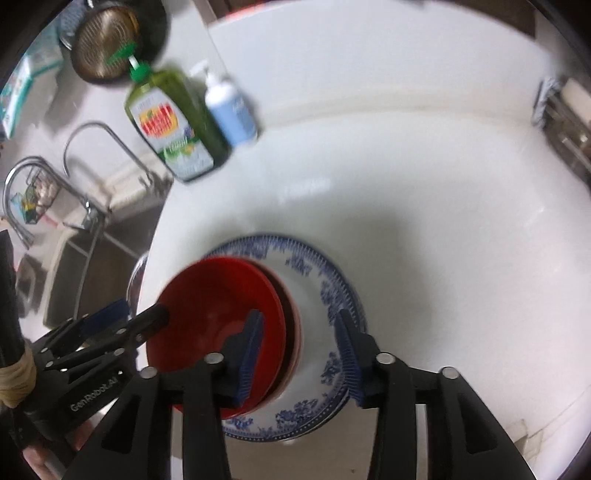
**Tell me the distance between the camera and pixel (389, 227). (in cm) Roughly is fine.**
24

**I'd like the distance from the camera to pixel (331, 389). (in cm) Roughly is fine.**
16

**Pixel (115, 340) to pixel (291, 111), how far in cm? Roughly is fine.**
42

**distance from camera to pixel (115, 340) in cm? Roughly is fine.**
9

**Using depth, how far is pixel (331, 389) from pixel (379, 190) in cm? Roughly is fine.**
23

**Between pixel (367, 218) and pixel (251, 261), how far is it in cm? Roughly is fine.**
15

**depth of pixel (367, 218)
(in cm) Roughly is fine.**
25

